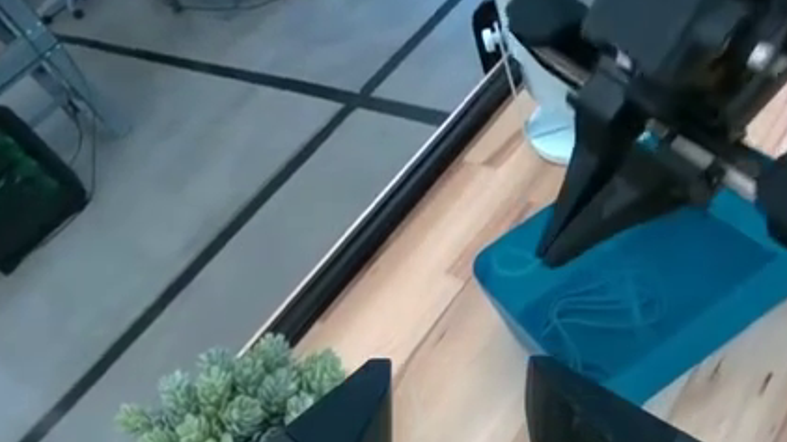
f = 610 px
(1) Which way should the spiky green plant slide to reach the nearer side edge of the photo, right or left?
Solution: Left
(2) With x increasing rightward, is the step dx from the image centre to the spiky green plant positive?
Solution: No
